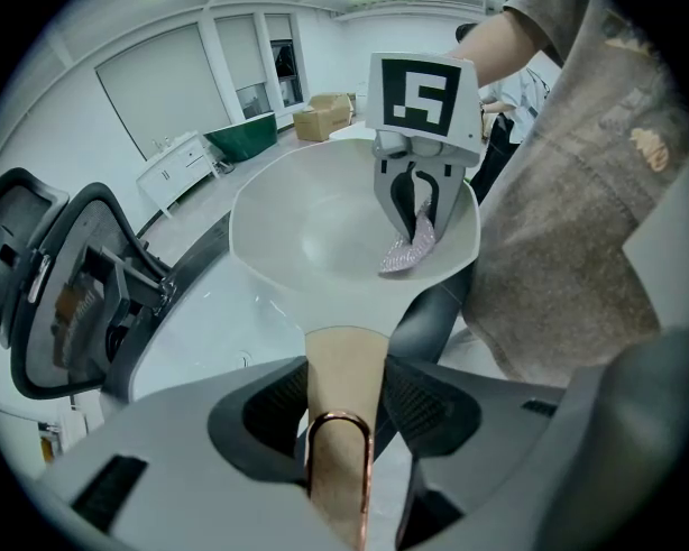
Question: For this image, determine the depth of the spot at (279,340). Answer in m. Return JSON.
Answer: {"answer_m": 0.23}

Question: Please give distance of the spot at (229,189) from the spot at (275,122). Answer in m. Return JSON.
Answer: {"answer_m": 1.47}

Question: Which one is less deep in the scene, the spot at (440,311) or the spot at (226,210)? Return JSON.
Answer: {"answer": "spot at (440,311)"}

